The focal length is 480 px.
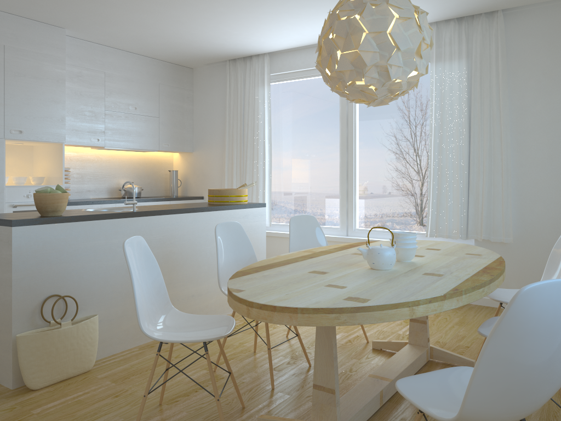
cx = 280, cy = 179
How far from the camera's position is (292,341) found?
353 centimetres

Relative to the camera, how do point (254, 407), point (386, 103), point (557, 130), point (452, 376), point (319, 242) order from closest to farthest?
point (452, 376) < point (254, 407) < point (386, 103) < point (319, 242) < point (557, 130)

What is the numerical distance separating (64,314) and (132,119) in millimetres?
3312

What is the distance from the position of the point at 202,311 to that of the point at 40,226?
1584 mm

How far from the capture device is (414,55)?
248 centimetres

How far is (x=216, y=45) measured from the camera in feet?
18.1

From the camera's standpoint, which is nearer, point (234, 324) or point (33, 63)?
point (234, 324)

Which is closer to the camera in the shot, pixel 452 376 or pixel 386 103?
pixel 452 376

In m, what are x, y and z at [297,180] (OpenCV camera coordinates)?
(0.20, 0.01, 5.82)

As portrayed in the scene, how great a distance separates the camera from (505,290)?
3096mm

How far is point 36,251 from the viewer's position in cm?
283

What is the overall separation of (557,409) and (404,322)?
1571mm

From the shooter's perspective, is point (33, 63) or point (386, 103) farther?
point (33, 63)

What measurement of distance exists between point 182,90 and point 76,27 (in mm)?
1825

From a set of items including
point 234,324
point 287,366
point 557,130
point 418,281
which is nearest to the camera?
point 418,281

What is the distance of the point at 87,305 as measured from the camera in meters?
3.10

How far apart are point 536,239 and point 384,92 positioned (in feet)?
8.55

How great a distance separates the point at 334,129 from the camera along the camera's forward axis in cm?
553

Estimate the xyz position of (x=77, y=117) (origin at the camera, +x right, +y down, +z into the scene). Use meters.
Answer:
(-2.19, -0.68, 5.23)

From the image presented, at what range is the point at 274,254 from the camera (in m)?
5.89

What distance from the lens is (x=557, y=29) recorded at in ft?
13.7

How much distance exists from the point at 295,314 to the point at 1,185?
12.3 ft

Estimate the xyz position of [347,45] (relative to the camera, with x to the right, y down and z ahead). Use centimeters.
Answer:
(34, -68, 246)
